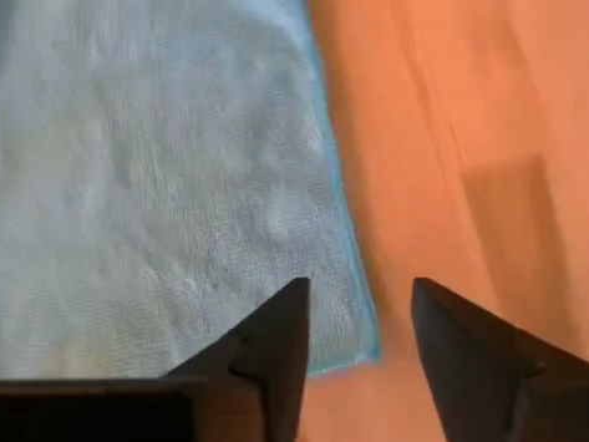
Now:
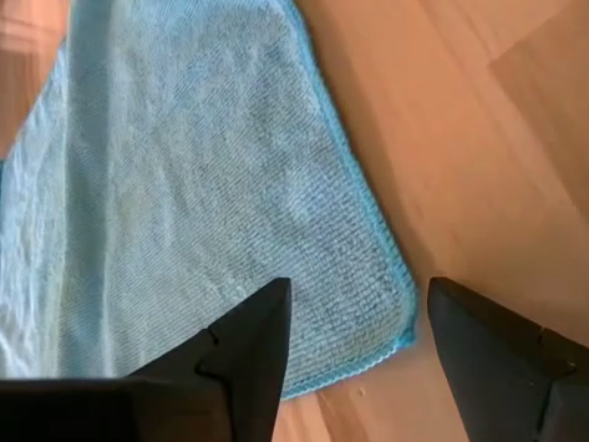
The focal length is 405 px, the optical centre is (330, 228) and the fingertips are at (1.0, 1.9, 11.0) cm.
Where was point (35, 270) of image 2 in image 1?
out of view
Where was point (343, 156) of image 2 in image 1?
[335, 196]
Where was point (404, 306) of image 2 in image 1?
[366, 330]
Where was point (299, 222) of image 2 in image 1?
[275, 237]
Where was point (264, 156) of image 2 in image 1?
[249, 165]
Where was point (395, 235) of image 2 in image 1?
[367, 274]
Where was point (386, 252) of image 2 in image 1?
[357, 283]
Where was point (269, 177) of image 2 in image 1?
[251, 187]
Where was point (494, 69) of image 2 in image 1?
[463, 178]
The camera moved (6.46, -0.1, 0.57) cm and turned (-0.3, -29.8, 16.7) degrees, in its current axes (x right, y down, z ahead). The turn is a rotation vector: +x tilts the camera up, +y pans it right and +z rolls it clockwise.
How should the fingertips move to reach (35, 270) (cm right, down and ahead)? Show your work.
Same point in image 1: out of view, so can't triangulate
Depth by eye ≈ 26.5 cm
Right of the camera ≈ -19.6 cm
Down from the camera ≈ 2.8 cm
Offset = (right, down, depth) - fingertips = (-19.6, 2.8, 26.5) - (1.0, 1.9, 11.0) = (-20.6, 0.9, 15.5) cm
If I closed now, would that point be between the fingertips? no
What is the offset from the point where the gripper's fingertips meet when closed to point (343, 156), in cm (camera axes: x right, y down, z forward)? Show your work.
Same point in image 1: (335, 196)
Lens distortion: small
With the camera's turn undone = (335, 196) rotated by (0.3, 29.8, -16.7) degrees = (553, 154)
Shift in x = 553 - 343 = 210 px
Pixels from centre = 553 - 330 = 223 px
Depth = (focal length · move right - pixels from centre · move ahead) / shift = (405 · 6.46 - 223 · 0.57) / 210 = (2616.3 - 127.11) / 210 = 2489.19 / 210 = 11.9 cm
Right of the camera = (x - centre x) · depth / focal length = (343 - 330) · 11.9 / 405 = 0.4 cm
Down from the camera = (y - centre y) · depth / focal length = (156 - 228) · 11.9 / 405 = -2.1 cm
Offset = (right, down, depth) - fingertips = (0.4, -2.1, 11.9) - (1.0, 1.9, 11.0) = (-0.6, -4.0, 0.9) cm
If I closed now, would that point be between the fingertips? no
